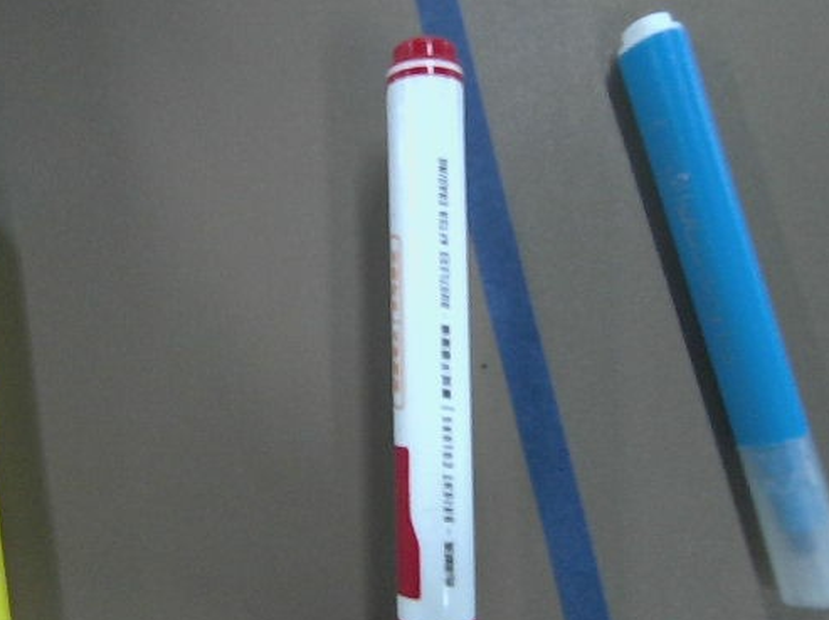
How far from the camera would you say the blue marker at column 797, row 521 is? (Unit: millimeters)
~165 mm
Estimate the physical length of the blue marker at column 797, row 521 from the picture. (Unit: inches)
~5.2 in
